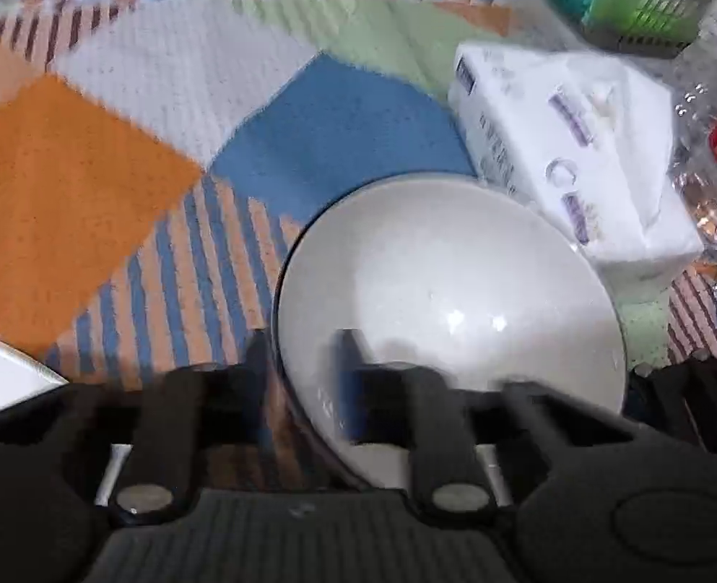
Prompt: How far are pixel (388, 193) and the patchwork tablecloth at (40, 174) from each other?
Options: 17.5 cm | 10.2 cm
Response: 17.5 cm

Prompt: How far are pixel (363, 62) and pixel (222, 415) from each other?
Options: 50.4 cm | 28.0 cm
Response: 28.0 cm

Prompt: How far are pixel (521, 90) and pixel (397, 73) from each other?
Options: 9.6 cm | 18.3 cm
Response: 9.6 cm

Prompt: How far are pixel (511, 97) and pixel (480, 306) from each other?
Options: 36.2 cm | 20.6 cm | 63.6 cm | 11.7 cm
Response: 11.7 cm

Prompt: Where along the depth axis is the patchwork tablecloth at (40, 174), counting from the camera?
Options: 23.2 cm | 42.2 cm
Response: 23.2 cm

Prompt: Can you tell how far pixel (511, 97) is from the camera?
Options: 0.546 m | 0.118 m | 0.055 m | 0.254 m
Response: 0.254 m

